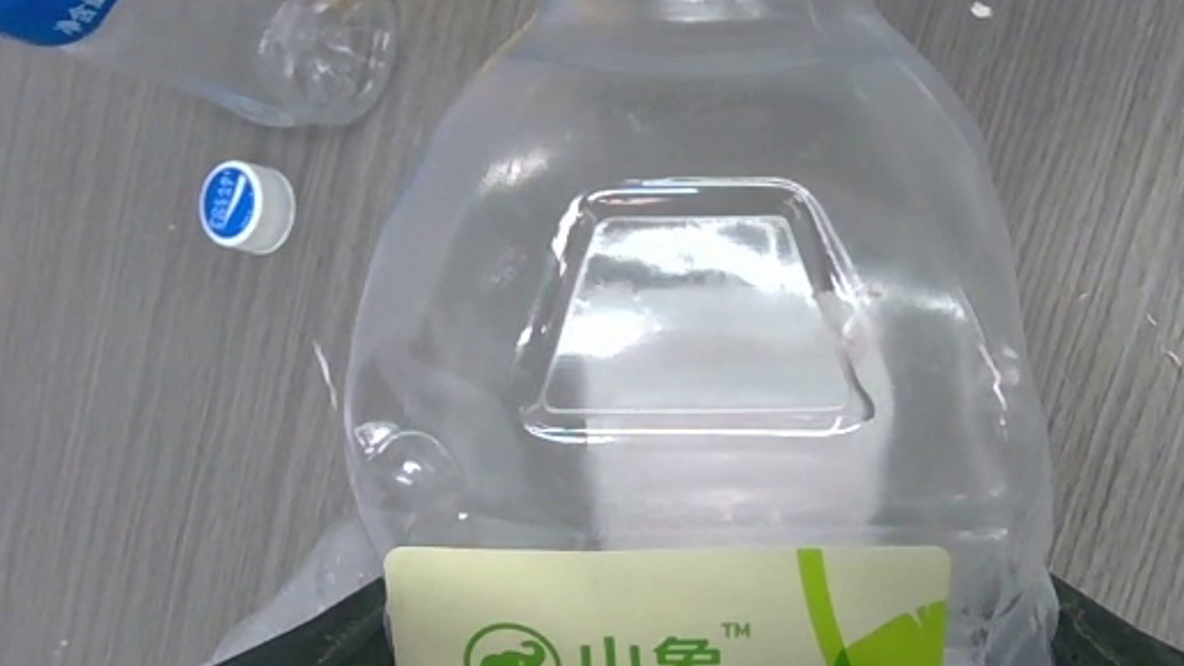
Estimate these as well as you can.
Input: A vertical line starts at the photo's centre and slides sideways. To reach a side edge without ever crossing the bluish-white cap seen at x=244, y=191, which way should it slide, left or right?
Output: right
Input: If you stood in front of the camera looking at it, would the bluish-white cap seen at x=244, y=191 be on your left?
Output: no
